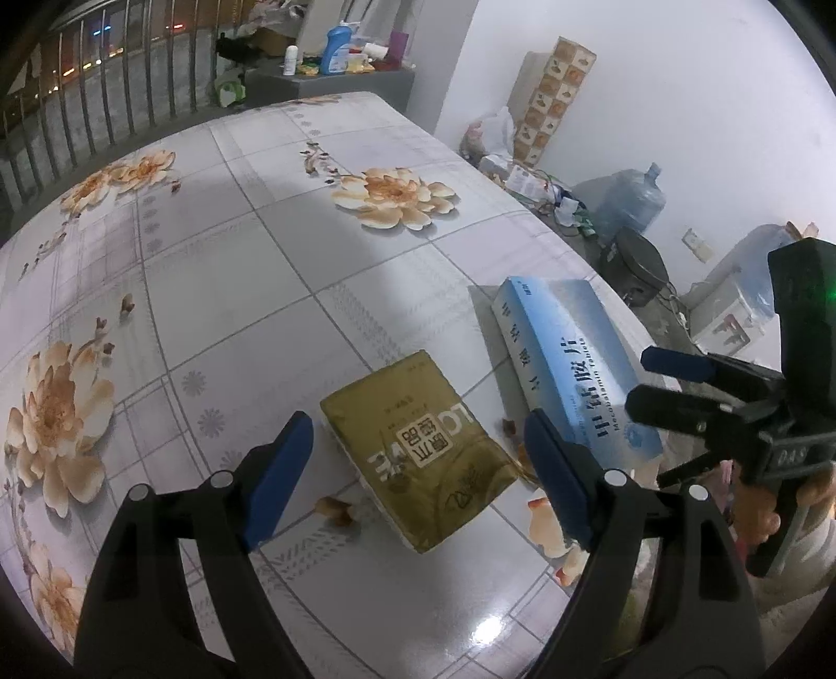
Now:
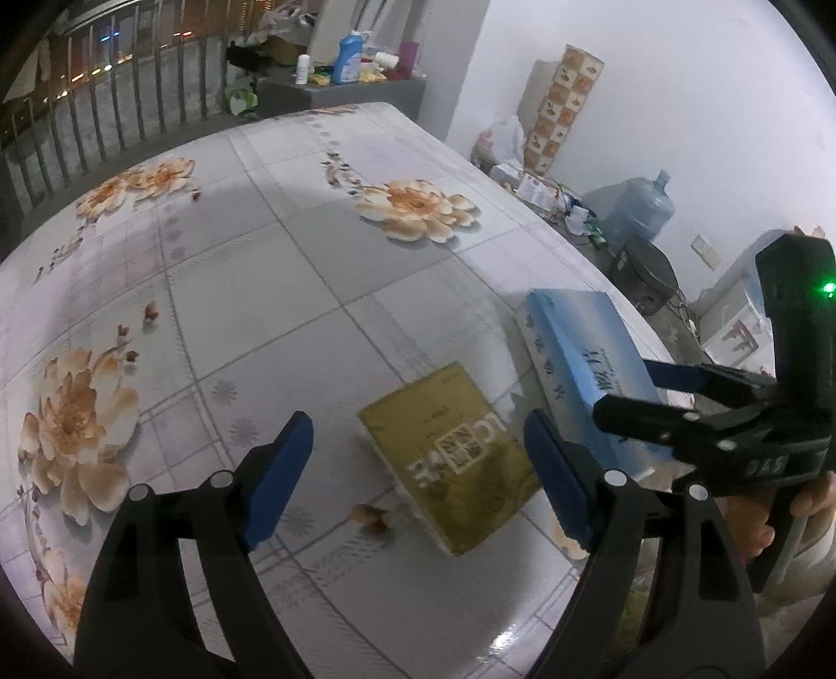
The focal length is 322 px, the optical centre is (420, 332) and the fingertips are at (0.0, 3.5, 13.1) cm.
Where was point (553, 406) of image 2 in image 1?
[529, 397]
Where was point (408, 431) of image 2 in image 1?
[370, 421]
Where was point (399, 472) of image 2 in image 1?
[360, 464]
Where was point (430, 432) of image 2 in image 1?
[393, 423]
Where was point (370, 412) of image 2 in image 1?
[332, 401]
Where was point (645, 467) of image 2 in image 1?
[626, 463]
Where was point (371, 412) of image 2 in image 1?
[333, 402]
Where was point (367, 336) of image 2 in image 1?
[336, 324]
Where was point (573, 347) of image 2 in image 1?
[550, 336]
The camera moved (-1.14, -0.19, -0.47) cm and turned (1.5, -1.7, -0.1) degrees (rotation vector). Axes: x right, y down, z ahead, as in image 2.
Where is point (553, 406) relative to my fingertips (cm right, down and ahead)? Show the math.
Match in image 1: (529, 397)
Lens distortion: too large to triangulate
Depth by eye ≈ 16.6 cm
Right of the camera ≈ 7.5 cm
Down from the camera ≈ 4.1 cm
From the fingertips = (right, down, depth) − fingertips = (7.5, 4.1, 16.6) − (0.0, 3.5, 13.1) = (7.5, 0.6, 3.5) cm
Between the fingers? no
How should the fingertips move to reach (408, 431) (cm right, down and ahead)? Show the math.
Match in image 1: (370, 421)
Lens distortion: small
Without the rotation = (370, 421) rotated by (-1.5, 1.7, 0.1) degrees = (379, 430)
Parallax in x = 379 − 408 = -29 px
Pixels from centre = 379 − 420 = -41 px
Depth = (focal length × move right − pixels from centre × move ahead) ÷ parallax = (322 × (-1.14) − (-41) × (-0.47)) ÷ (-29) = (-367.08 − 19.27) ÷ (-29) = -386.35 ÷ (-29) = 13.3 cm
Right of the camera = (x − centre x) × depth ÷ focal length = (408 − 420) × 13.3 ÷ 322 = -0.5 cm
Down from the camera = (y − centre y) × depth ÷ focal length = (431 − 332) × 13.3 ÷ 322 = 4.1 cm
From the fingertips = (right, down, depth) − fingertips = (-0.5, 4.1, 13.3) − (0.0, 3.5, 13.1) = (-0.5, 0.6, 0.2) cm
Between the fingers? yes
